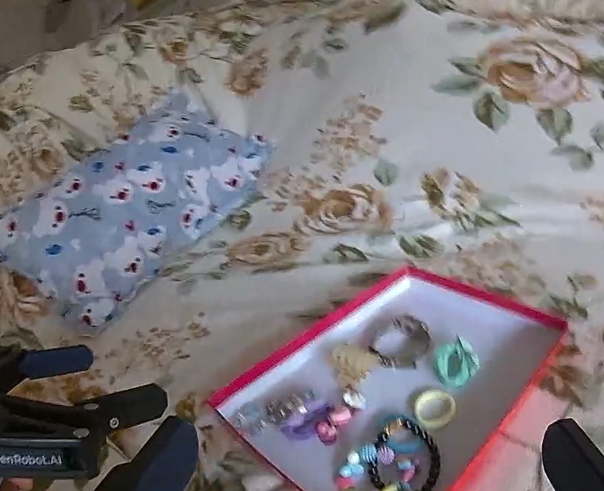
[request] Who's farther from the camera here, pixel (208,219) or pixel (399,355)?
[reply] pixel (208,219)
[request] What's the depth of pixel (273,405) in this frame?
[reply] Looks like 355 mm.
[request] What's the distance from my viewpoint to pixel (446,166)?
[reply] That's 626 mm.
[request] Can you tell how far pixel (359,186) is from the camera?
[reply] About 715 mm.
[request] Looking at this photo, what's the depth of pixel (186,19)?
[reply] Roughly 1010 mm from the viewpoint.
[request] Calculate the distance from pixel (273,405) to pixel (186,19).
[reply] Around 1064 mm.
